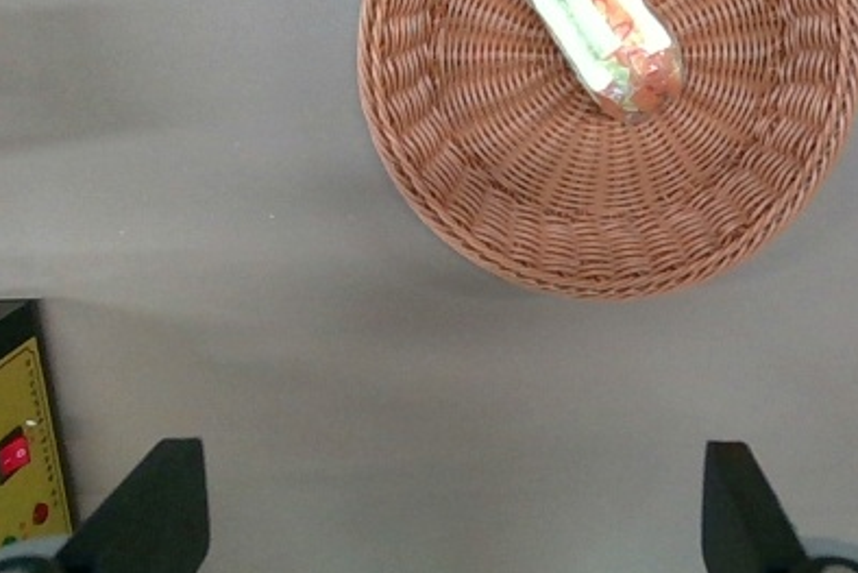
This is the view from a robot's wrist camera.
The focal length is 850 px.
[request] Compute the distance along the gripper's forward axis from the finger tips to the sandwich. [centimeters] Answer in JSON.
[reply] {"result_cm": 29.0}
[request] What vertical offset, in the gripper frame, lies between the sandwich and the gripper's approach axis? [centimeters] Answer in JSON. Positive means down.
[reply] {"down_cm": -9.9}
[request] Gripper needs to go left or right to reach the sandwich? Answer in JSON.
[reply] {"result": "right"}
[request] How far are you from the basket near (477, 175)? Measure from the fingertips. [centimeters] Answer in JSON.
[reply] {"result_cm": 38.6}
